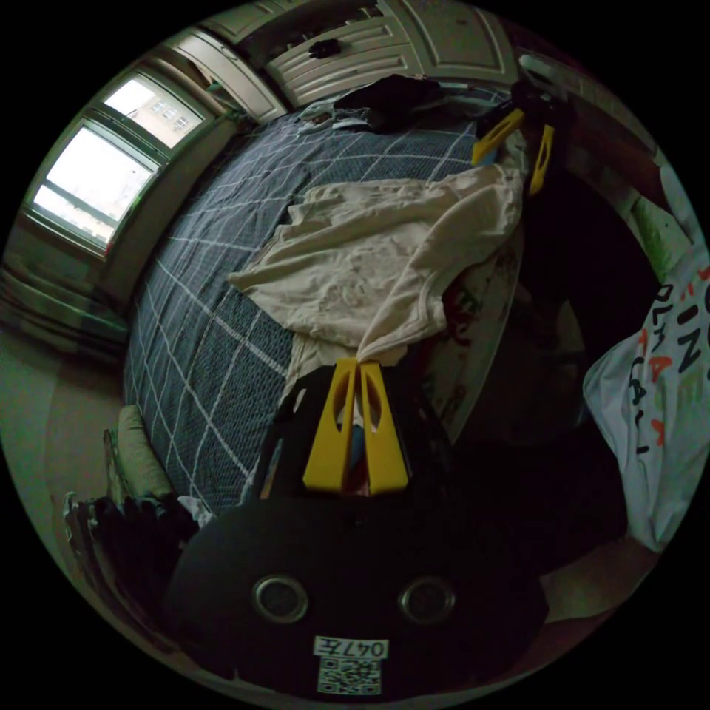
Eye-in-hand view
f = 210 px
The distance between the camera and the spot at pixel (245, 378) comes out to 42.9 centimeters.
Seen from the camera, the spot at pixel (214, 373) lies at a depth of 48.7 centimeters.
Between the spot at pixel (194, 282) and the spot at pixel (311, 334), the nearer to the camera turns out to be the spot at pixel (311, 334).
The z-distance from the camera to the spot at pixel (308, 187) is 55.0 centimeters.
